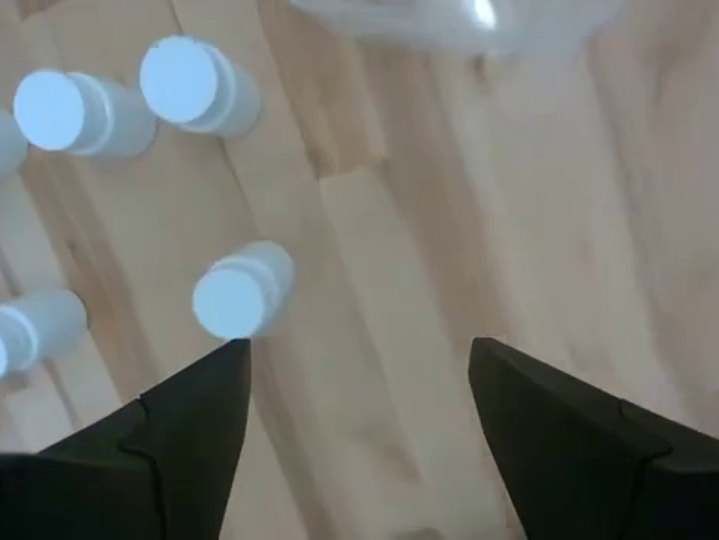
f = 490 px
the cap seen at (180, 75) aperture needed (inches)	1.3
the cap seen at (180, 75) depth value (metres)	0.209
